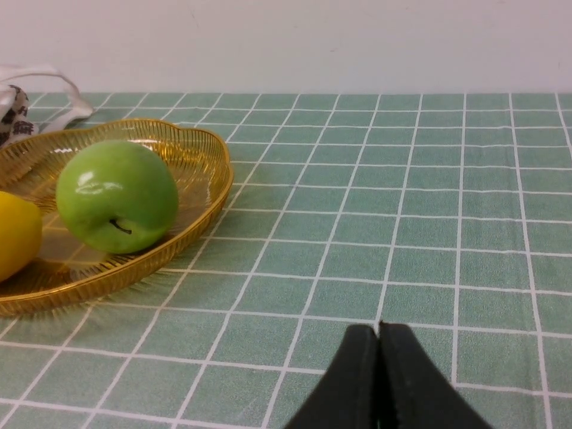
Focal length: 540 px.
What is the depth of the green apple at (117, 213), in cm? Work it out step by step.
Physical size: about 8.0 cm
Opposite edges: (117, 140), (117, 253)
Apparent size = 253 - 140 = 113 px
Distance = focal length * physical size / apparent size = 540 * 8.0 / 113 = 38.2 cm
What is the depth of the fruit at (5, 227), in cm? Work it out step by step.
Physical size: about 6.1 cm
Opposite edges: (5, 192), (5, 279)
Apparent size = 279 - 192 = 87 px
Distance = focal length * physical size / apparent size = 540 * 6.1 / 87 = 37.9 cm
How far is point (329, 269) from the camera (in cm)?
37.0
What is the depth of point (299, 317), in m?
0.335
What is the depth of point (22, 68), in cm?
54.0
